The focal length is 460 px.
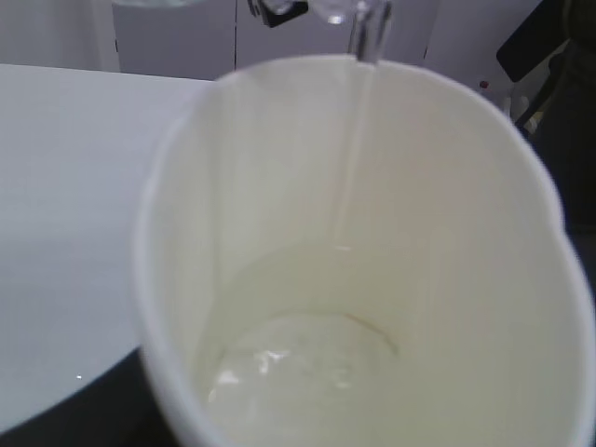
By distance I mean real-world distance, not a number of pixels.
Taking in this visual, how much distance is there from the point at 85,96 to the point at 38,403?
0.957 ft

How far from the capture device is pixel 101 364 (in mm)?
219

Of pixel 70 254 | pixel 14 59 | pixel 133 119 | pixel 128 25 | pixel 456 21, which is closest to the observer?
pixel 70 254

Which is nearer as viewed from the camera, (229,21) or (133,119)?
(133,119)

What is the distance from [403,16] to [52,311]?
69.43 inches

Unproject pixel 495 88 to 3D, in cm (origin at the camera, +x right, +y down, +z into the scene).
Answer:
(86.5, -52.3, 202.0)

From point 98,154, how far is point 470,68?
190.1cm

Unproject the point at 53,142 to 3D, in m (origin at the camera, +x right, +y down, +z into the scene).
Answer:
(-0.186, -0.050, 0.352)

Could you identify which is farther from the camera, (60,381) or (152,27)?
(152,27)

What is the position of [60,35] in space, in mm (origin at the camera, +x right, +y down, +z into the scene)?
(-619, -451, 1208)

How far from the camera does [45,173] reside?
12.71 inches

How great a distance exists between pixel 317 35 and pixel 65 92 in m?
1.27

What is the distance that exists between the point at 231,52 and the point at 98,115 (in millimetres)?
1247

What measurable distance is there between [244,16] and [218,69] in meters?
0.20

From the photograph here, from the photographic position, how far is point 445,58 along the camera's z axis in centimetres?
189.5

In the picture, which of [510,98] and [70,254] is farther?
[510,98]

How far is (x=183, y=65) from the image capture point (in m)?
1.57

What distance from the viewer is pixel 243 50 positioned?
155.5 cm

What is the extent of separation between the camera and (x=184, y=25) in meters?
1.48

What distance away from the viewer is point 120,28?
146.6 centimetres

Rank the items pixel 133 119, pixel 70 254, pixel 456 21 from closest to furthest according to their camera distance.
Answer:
pixel 70 254 < pixel 133 119 < pixel 456 21

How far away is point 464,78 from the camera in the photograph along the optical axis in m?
1.97

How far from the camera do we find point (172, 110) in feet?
1.35
